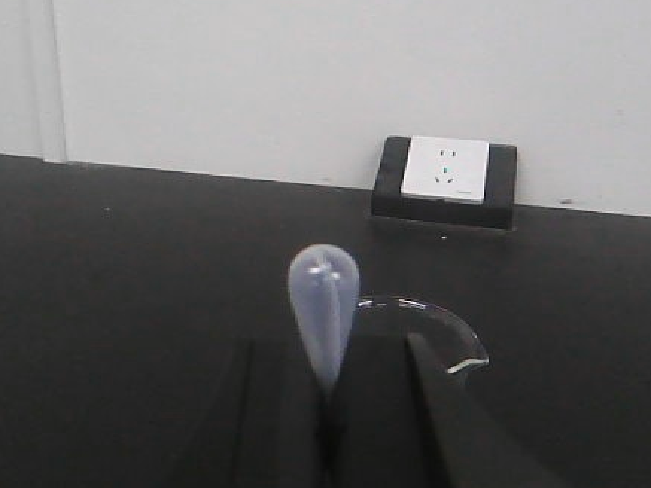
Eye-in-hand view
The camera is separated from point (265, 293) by 61.2 centimetres.
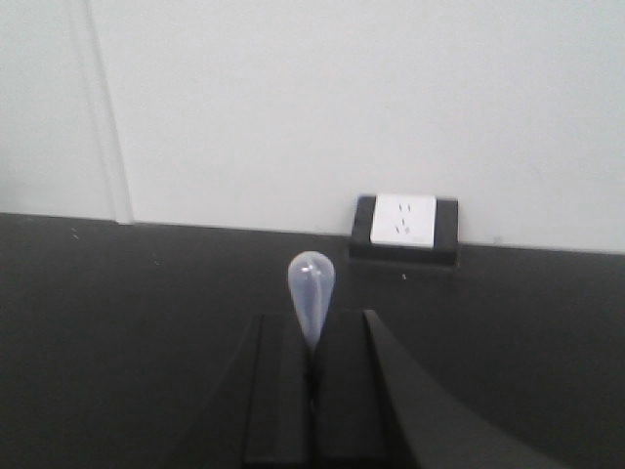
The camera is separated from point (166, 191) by 84.6 centimetres.
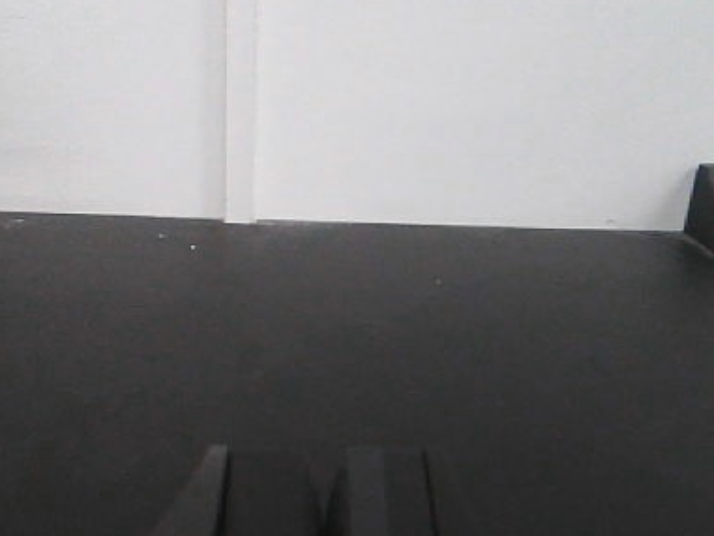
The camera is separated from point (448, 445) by 49.4 centimetres.
